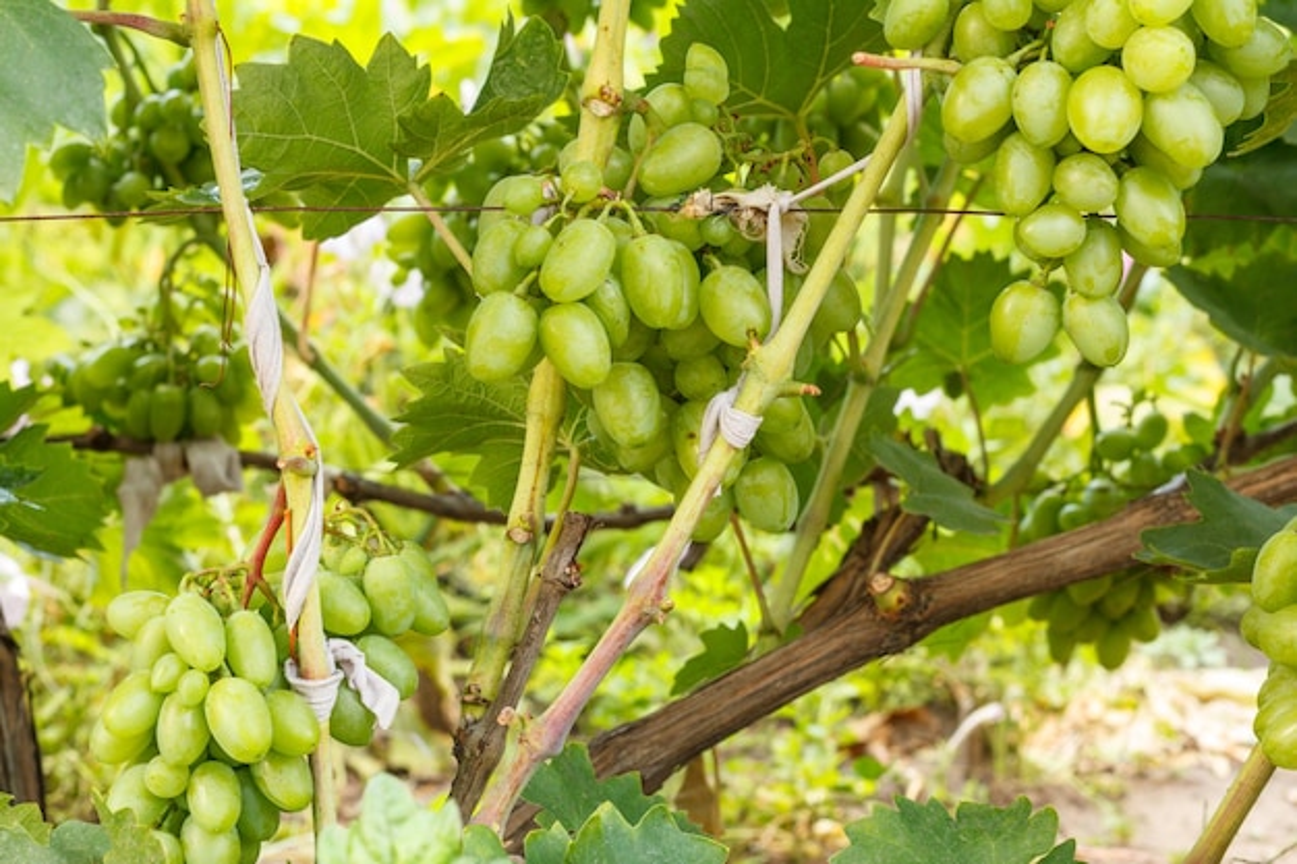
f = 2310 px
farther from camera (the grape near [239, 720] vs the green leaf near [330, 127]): green leaf
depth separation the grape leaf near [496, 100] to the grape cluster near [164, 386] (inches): 16.1
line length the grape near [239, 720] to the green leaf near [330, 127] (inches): 8.7
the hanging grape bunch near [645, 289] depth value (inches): 26.1
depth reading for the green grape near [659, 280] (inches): 26.0
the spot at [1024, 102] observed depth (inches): 25.3
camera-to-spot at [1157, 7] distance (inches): 24.5
